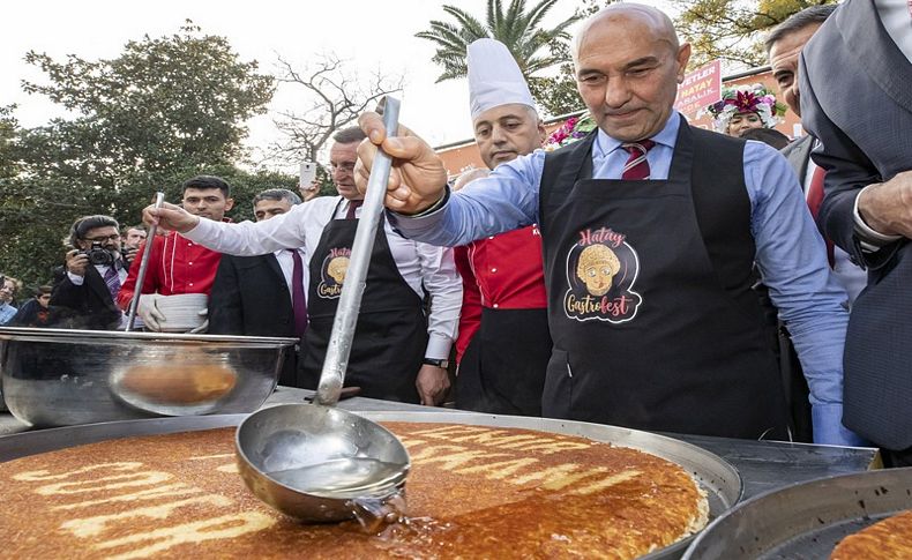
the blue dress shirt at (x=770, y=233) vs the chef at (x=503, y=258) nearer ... the blue dress shirt
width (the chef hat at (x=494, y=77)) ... 0.21 m
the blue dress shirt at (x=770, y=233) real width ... 0.58 m
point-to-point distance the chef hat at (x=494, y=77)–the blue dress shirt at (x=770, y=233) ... 1.22 m
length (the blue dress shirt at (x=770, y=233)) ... 0.87 m
